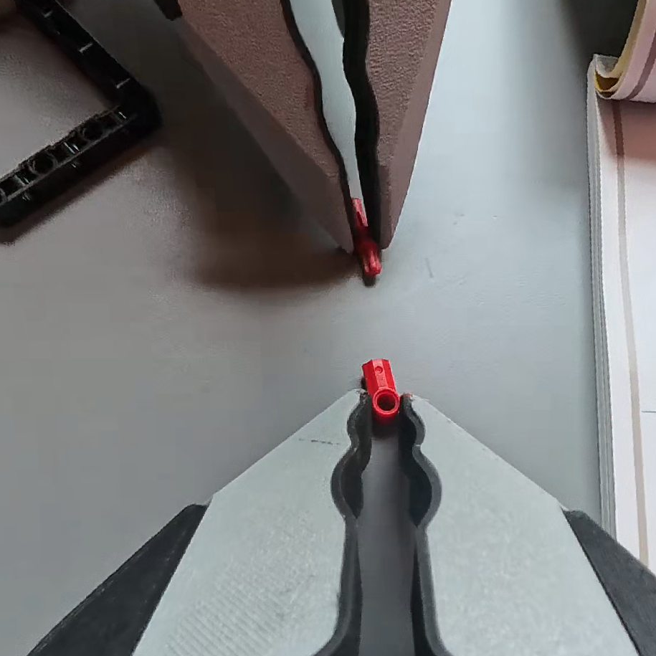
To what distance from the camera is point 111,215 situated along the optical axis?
0.588 feet

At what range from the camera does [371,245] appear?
0.557 feet

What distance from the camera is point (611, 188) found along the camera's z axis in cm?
17.5

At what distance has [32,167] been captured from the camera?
0.178 metres

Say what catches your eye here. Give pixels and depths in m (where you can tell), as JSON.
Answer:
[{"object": "short red connector", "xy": [381, 388]}, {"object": "red pin", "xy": [365, 243], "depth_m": 0.170}]

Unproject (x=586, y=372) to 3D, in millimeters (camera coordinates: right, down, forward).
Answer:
(73, 13, 156)

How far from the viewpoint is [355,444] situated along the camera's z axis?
0.365 ft

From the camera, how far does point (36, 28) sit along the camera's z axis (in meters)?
0.207

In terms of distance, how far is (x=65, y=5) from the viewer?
0.211 metres

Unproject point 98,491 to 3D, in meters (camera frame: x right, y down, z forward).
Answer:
(-0.056, 0.042, 0.144)

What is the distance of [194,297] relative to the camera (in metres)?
0.168
